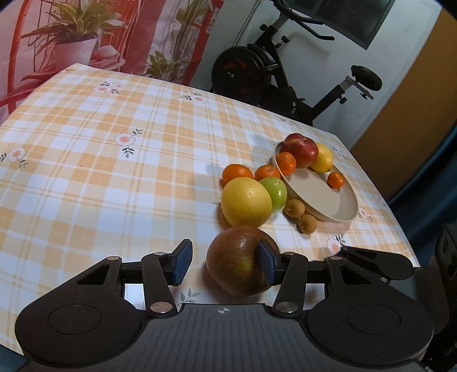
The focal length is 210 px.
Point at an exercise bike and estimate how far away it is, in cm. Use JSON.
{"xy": [270, 71], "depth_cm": 115.8}
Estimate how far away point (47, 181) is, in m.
0.18
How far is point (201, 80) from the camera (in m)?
1.48
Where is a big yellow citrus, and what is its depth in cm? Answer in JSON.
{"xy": [245, 201], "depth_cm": 21.4}
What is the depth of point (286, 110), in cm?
120.4
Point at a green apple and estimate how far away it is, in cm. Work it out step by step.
Position in the image: (276, 192)
Endpoints: (269, 177), (282, 207)
Apparent size = √((282 - 269)² + (207 - 177)²) = 33 px
Real size ≈ 4.2 cm
Depth = focal length · real size / apparent size = 210 · 4.2 / 33 = 26.7 cm
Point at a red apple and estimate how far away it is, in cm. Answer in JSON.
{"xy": [300, 148], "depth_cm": 34.1}
